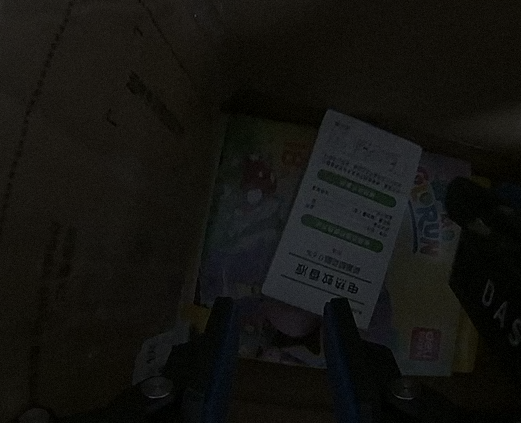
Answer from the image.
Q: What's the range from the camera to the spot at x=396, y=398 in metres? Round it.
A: 0.08 m
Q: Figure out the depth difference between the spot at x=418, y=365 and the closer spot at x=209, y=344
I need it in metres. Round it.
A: 0.13 m
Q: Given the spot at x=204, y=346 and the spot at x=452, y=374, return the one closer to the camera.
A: the spot at x=204, y=346
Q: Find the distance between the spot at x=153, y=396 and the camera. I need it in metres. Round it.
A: 0.08 m
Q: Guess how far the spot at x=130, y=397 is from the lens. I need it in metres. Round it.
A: 0.08 m
